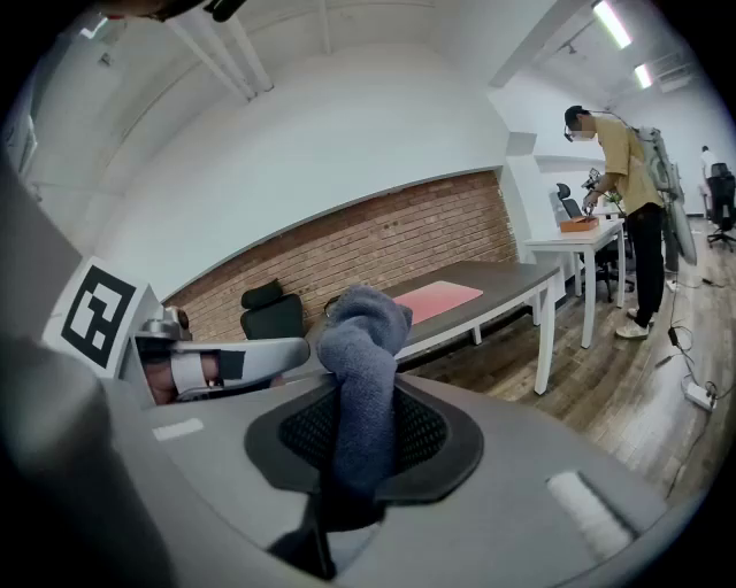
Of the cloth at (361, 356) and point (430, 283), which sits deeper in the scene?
point (430, 283)
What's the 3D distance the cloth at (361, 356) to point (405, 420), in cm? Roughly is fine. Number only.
4
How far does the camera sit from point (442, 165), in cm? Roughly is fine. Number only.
105
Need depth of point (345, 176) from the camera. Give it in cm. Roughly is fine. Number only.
105
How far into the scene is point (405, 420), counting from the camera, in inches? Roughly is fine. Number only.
3
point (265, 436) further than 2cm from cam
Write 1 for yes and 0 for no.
1
